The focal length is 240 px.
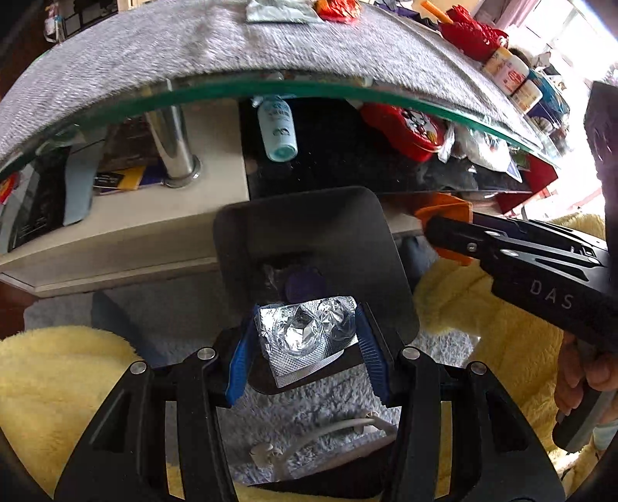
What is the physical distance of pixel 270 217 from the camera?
241 mm

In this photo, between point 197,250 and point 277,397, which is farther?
point 277,397

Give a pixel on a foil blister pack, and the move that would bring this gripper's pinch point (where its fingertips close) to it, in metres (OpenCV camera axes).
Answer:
[304, 336], offset (-0.002, 0.006, -0.026)

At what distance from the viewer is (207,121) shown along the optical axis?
279mm

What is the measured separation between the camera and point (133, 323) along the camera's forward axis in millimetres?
350

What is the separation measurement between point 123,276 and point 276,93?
419mm

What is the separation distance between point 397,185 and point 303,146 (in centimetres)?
15.2

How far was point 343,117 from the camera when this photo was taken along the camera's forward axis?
0.357 metres

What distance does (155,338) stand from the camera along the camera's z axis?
1.165ft

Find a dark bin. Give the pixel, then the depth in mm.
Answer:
[317,247], 243 mm

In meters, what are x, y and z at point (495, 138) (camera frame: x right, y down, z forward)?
(0.395, -0.235, 0.349)

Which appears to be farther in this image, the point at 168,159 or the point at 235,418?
the point at 235,418

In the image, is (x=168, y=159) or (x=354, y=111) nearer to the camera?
(x=168, y=159)

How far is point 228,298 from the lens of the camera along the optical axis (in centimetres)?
20.8

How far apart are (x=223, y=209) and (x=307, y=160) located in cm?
13.6

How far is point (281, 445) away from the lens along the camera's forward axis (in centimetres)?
34.0

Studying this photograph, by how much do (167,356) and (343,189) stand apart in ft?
1.360

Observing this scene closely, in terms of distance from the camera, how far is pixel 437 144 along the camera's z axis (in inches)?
12.92

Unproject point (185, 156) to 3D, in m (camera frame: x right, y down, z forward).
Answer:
(-0.134, -0.099, 0.217)
